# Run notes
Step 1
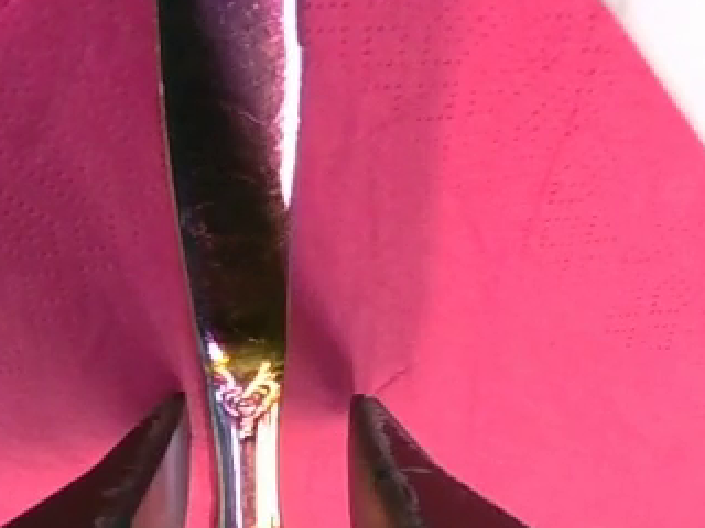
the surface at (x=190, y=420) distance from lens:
14.8 centimeters.
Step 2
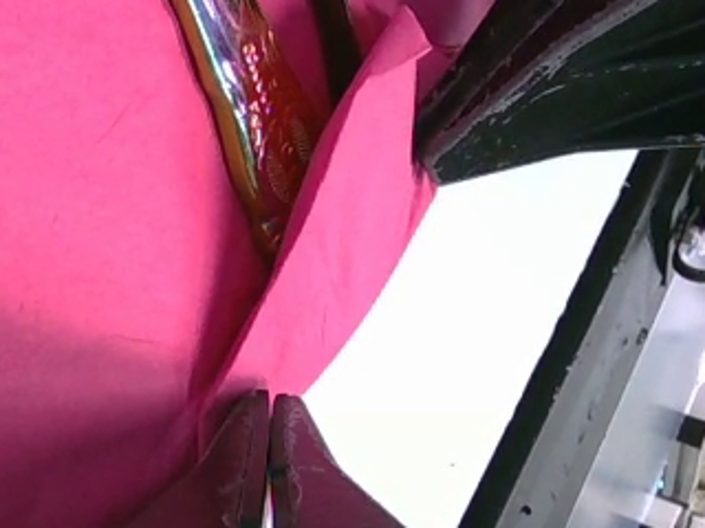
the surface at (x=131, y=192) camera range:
11.1 centimeters.
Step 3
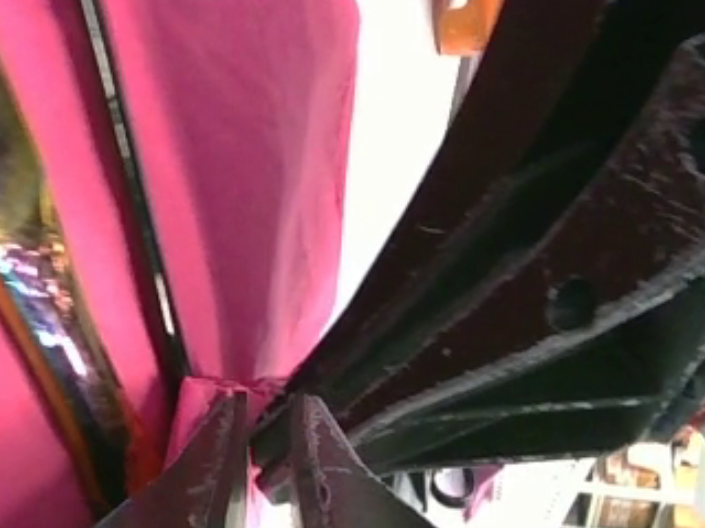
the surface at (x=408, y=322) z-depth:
16.1 centimeters.
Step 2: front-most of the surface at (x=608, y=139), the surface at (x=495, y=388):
The surface at (x=608, y=139).
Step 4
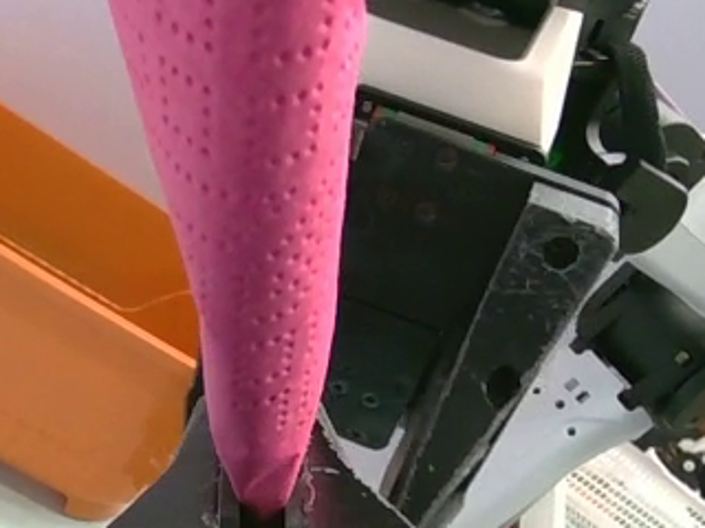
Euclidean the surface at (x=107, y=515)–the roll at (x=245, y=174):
61.7 centimeters.
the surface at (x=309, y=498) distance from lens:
9.6 centimeters.
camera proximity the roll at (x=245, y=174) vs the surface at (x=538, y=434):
The roll at (x=245, y=174).
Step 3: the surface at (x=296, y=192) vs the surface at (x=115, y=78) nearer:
The surface at (x=115, y=78).
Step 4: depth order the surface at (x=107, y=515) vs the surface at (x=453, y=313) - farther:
The surface at (x=107, y=515).
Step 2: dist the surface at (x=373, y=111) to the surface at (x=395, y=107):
0.8 centimeters.
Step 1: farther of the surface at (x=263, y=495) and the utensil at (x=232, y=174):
The surface at (x=263, y=495).
